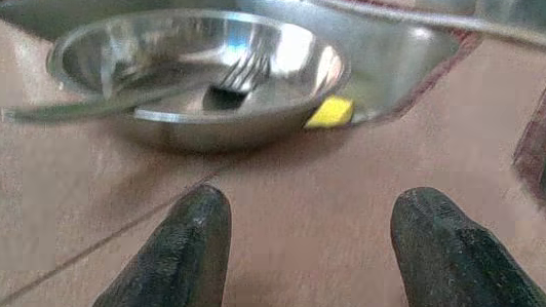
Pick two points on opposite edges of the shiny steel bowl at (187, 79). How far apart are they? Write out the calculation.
True size ≈ 12.3 cm
Edge pixels: (51, 73), (338, 87)
Size in the image = √((338 − 51)² + (87 − 73)²) = 287 px
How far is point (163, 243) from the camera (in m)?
0.074
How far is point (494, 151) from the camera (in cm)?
19.9
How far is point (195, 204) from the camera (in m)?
0.090
